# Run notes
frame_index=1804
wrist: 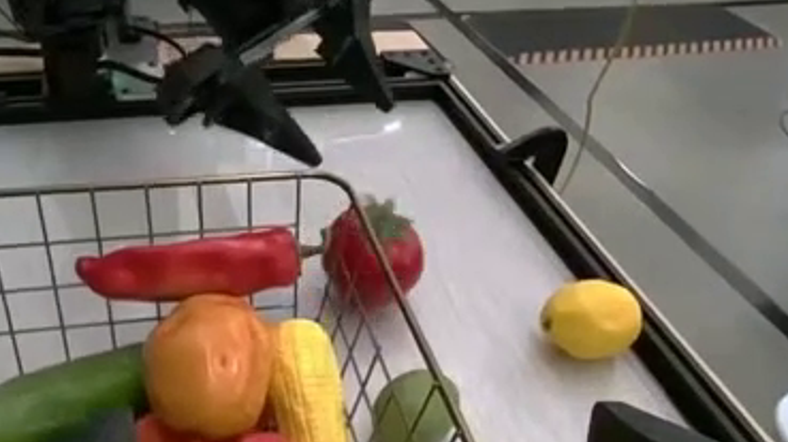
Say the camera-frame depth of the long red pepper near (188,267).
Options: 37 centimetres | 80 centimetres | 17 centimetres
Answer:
37 centimetres
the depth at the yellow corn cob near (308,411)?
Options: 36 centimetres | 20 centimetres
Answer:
36 centimetres
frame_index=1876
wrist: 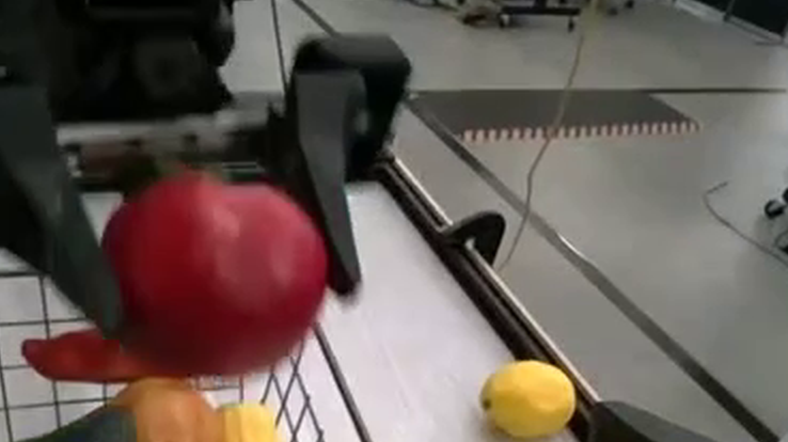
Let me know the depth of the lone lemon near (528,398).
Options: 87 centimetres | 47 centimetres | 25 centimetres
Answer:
47 centimetres
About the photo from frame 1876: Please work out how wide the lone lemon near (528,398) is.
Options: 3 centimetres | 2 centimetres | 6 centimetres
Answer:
6 centimetres
